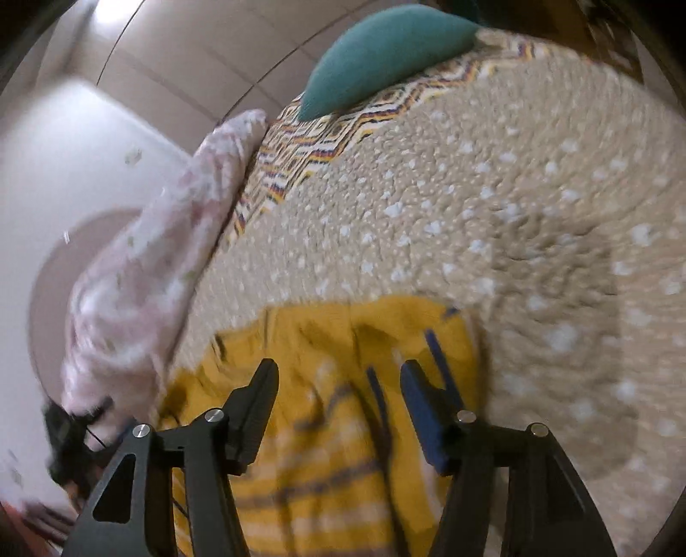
Let me know the depth of the beige dotted blanket at pixel <492, 206>. Measure in cm. Leave out the unit.
16.7
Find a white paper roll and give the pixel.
White paper roll not found.
At which pixel can you see a yellow striped garment, and how far away, in cm?
<316, 450>, 16.5 centimeters
What's the spatial distance between the zigzag-patterned cover at pixel <299, 149> and the point at <329, 94>? Measure in cm. Leave out the unit.
15.9
